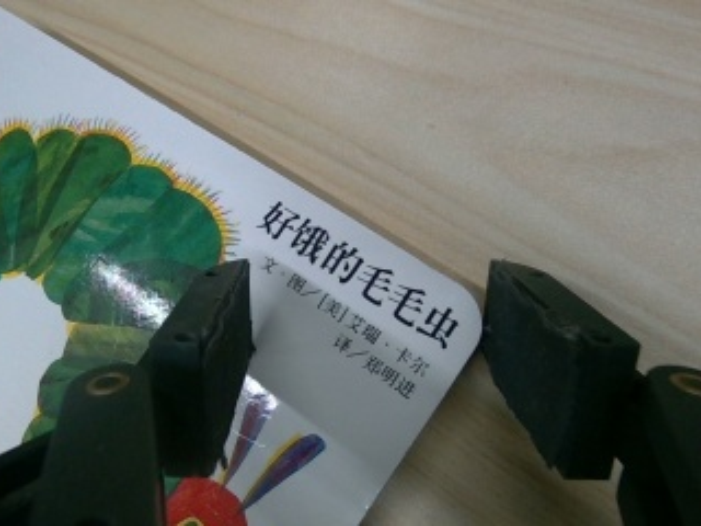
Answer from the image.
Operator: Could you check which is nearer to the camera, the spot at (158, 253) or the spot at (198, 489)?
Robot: The spot at (198, 489)
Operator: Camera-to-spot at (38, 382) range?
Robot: 13.0 centimetres
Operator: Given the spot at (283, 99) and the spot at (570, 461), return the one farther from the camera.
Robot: The spot at (283, 99)
